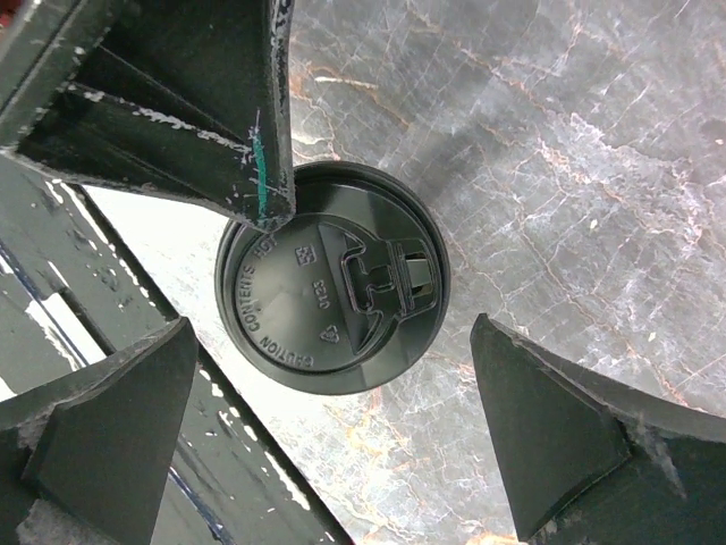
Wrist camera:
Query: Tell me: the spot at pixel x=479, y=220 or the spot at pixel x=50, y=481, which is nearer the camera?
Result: the spot at pixel x=50, y=481
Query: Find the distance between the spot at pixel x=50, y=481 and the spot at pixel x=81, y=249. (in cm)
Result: 25.3 cm
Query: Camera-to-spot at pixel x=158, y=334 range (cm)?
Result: 12.5 cm
